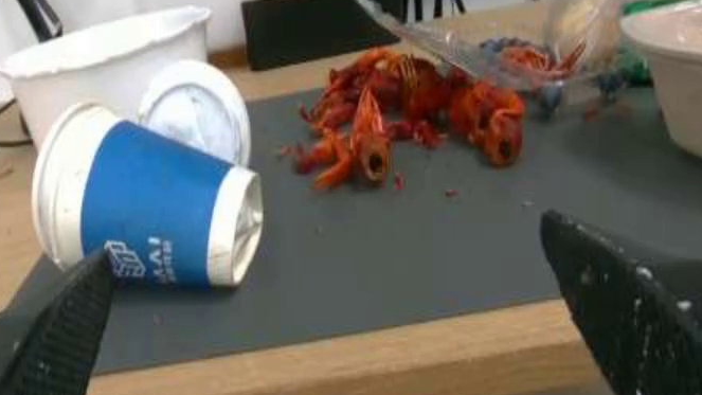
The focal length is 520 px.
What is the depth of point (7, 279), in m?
0.383
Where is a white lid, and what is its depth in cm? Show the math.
Position in the image: (194, 106)
Edge pixels: (149, 85), (249, 125)
Size in the image = √((249 − 149)² + (125 − 85)²) = 108 px
Physical size ≈ 7.6 cm
Distance from the camera = focal length × physical size / size in the image = 520 × 7.6 / 108 = 36.6 cm
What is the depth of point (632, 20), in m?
0.374
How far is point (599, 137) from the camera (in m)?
0.403
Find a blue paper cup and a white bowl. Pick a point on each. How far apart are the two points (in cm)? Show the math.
Blue paper cup: pixel (173, 212), depth ≈ 30.3 cm
White bowl: pixel (106, 64), depth ≈ 46.1 cm
Gap in the image plane ≈ 13.5 cm
Depth gap = 46.1 − 30.3 = 15.8 cm
Straight-line distance = √(gap in the image plane² + depth gap²) = √(13.5² + 15.8²) = 20.8 cm
